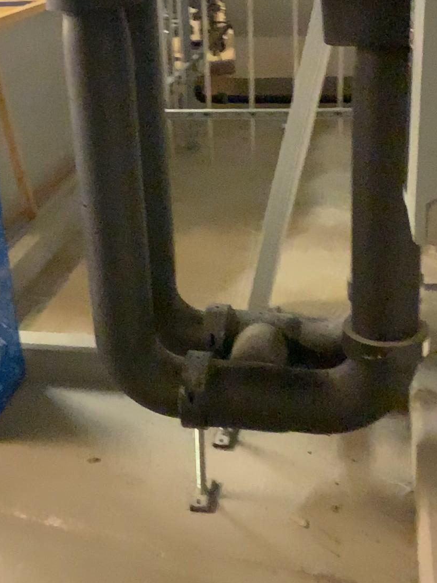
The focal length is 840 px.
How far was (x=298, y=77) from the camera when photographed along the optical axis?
106 inches

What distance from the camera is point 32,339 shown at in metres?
2.92

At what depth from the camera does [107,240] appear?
1.93 meters

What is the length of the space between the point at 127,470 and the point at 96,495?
4.9 inches

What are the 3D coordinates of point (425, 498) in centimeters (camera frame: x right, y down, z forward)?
(50, 50, 213)

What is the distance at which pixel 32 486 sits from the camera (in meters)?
2.40

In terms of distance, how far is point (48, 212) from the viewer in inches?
159

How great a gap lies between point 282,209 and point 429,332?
69 centimetres

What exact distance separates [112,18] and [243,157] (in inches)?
119

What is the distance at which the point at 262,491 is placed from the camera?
2.35 metres

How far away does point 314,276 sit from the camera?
3.58 m

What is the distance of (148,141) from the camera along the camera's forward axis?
2038 millimetres

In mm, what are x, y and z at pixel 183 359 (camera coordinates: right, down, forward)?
(-92, 177, 2229)

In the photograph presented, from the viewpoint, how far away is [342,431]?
2.19m

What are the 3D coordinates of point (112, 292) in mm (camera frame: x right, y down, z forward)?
(-251, 2, 1984)
